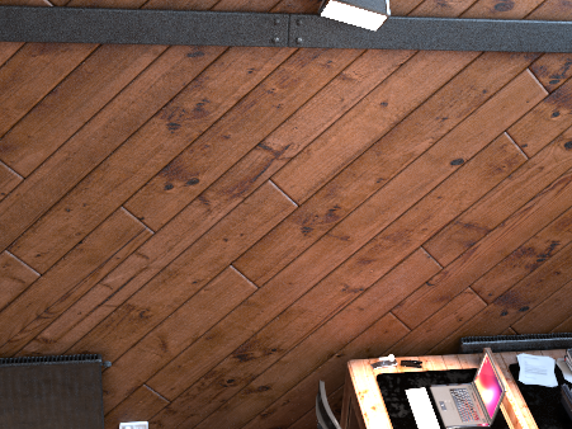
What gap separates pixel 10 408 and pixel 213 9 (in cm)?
266

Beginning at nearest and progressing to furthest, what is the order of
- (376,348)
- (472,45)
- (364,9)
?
(364,9) < (472,45) < (376,348)

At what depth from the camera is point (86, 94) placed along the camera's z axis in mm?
5867

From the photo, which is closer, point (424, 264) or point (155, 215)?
point (155, 215)

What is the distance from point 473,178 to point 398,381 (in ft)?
4.26

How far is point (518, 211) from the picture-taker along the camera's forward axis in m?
6.60

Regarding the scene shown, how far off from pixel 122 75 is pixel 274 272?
147 centimetres

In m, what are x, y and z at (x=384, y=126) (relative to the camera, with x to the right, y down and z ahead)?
(0.54, -0.48, 6.19)

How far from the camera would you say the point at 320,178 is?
630 cm

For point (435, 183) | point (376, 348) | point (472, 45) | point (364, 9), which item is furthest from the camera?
point (376, 348)

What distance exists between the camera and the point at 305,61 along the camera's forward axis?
19.5ft

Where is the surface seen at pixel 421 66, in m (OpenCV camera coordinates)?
(0.73, -0.78, 6.04)

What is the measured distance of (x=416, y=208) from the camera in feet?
21.3

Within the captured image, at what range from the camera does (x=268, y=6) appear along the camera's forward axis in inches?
227

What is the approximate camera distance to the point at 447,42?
593 centimetres

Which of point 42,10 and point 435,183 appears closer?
point 42,10

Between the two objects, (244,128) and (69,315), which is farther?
(69,315)

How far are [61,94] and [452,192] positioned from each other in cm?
221

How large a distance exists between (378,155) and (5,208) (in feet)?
6.60

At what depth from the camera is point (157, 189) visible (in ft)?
20.3

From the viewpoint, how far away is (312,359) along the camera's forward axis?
22.8 feet

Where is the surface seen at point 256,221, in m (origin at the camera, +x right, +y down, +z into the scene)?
(-0.16, 0.04, 6.38)

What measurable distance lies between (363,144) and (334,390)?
1744mm
